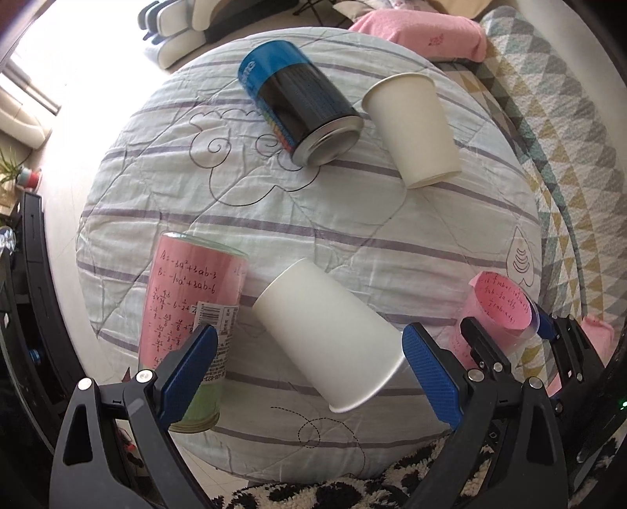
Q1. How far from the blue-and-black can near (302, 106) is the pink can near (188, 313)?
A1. 15 cm.

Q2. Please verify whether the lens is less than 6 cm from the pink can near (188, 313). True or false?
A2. False.

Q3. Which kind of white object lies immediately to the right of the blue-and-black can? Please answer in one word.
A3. Cup

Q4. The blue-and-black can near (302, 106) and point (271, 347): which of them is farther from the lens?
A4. Point (271, 347).

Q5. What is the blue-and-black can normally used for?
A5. Holding a drink

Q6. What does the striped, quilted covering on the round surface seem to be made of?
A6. Fabric

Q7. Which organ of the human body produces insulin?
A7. The pancreas

